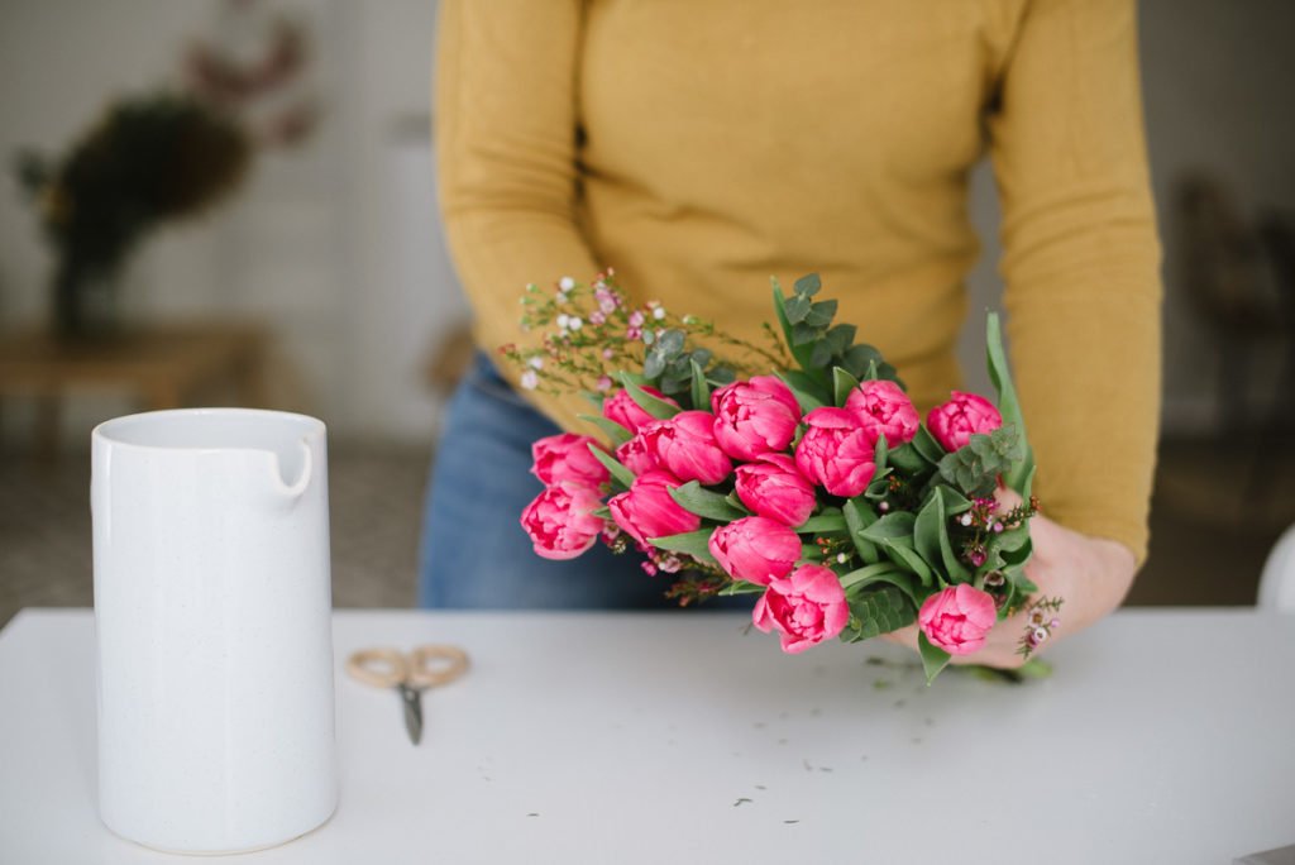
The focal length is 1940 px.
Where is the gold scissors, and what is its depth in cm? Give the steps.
Pixel: (409, 674)
Edge pixels: (345, 670), (467, 670)
Size in pixels = 467 - 345 = 122 px
True size ≈ 6.7 cm
Distance from the camera = focal length · true size / size in pixels = 1940 · 6.7 / 122 = 106.5 cm
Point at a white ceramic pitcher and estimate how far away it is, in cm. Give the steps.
Pixel: (211, 627)
Edge pixels: (208, 410), (219, 849)
Size in pixels = √((219 - 208)² + (849 - 410)²) = 439 px
True size ≈ 19.5 cm
Distance from the camera = focal length · true size / size in pixels = 1940 · 19.5 / 439 = 86.2 cm
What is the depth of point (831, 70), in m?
1.214
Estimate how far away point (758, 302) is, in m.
1.284
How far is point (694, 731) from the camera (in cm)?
101.6
